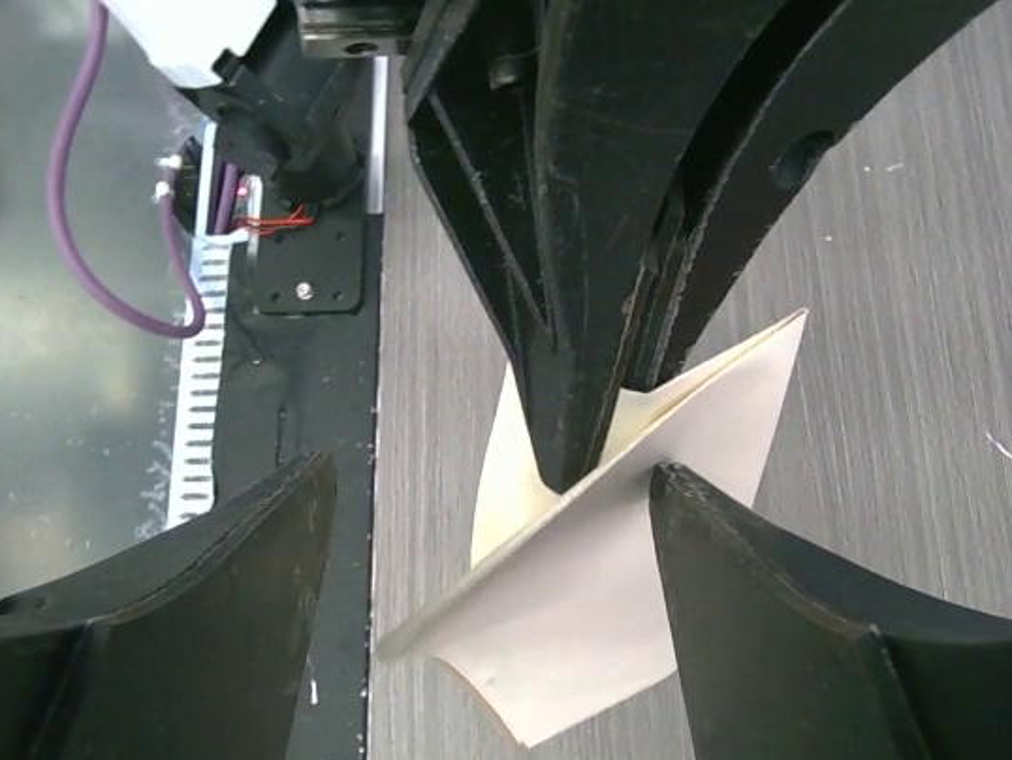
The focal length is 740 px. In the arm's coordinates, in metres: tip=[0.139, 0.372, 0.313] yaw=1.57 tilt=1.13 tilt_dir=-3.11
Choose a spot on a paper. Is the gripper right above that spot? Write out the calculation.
Paper: pixel (557, 631)
Going straight down, the gripper lands at: (496, 495)
Error right in the picture ≈ 0.015 m
Error up in the picture ≈ -0.032 m
Picture right, in the arm's axes = (cos(yaw), sin(yaw)) = (cos(1.57), sin(1.57)) = (0.001, 1.000)
Picture up, in the arm's axes = (-sin(yaw), cos(yaw)) = (-1.000, 0.001)
Move = error right × picture right + error up × picture up = 0.015 × (0.001, 1.000) + (-0.032) × (-1.000, 0.001) = (0.032, 0.015) m
New position = tip + move = (0.139, 0.372) + (0.032, 0.015) = (0.171, 0.387) m
Length of the move = √(0.032² + 0.015²) = 0.035 m
Lined up (within 0.02 m)? 0.035 ≥ 0.02, so no
